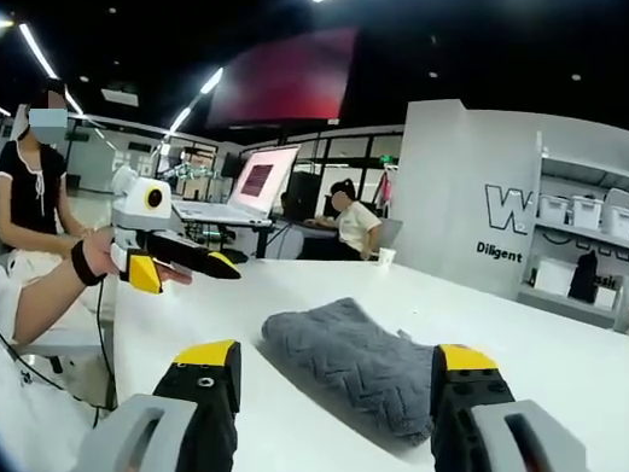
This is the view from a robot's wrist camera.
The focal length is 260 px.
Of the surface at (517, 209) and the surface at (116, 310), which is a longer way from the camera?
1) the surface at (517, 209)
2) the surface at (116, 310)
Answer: 1) the surface at (517, 209)
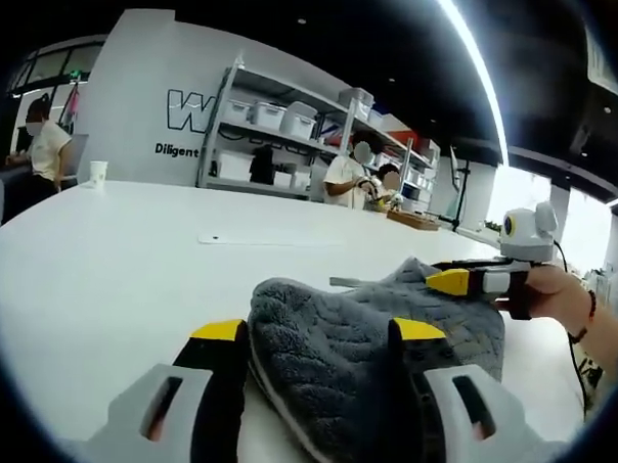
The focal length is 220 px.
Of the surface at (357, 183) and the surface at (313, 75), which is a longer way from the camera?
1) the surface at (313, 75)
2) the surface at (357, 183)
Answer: 1) the surface at (313, 75)
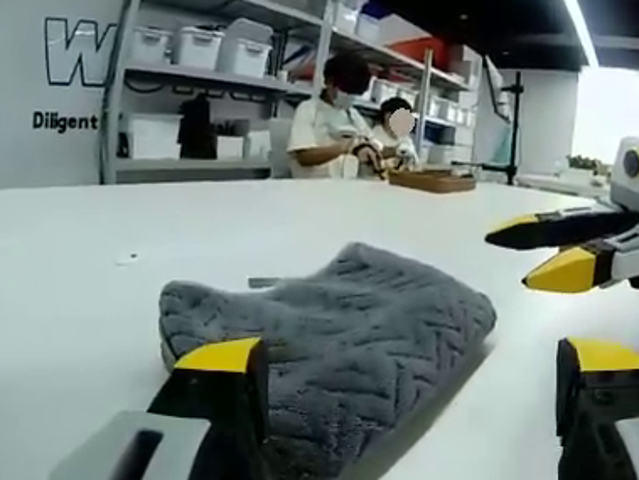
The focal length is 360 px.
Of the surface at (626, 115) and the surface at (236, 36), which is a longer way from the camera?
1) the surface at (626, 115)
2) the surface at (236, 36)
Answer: 1) the surface at (626, 115)
